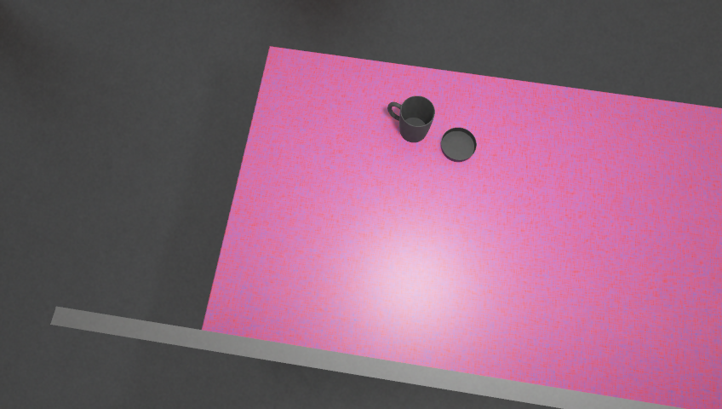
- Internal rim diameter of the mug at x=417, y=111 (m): 0.07
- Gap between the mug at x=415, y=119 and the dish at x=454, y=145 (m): 0.03
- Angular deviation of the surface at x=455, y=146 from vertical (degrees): 90
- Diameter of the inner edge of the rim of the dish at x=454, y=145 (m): 0.08
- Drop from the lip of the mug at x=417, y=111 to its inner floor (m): 0.09
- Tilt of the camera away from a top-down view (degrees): 17
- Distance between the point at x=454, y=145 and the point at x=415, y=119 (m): 0.11
